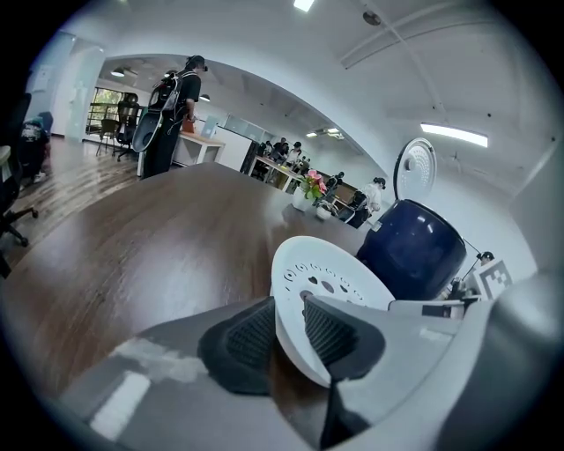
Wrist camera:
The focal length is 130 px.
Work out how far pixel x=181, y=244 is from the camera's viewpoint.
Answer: About 13.0 centimetres
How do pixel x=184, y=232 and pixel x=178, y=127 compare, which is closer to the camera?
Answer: Pixel x=184, y=232
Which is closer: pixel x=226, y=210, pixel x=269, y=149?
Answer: Pixel x=226, y=210
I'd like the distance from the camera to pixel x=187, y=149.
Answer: About 188.0 centimetres
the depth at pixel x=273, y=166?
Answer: About 270.9 centimetres
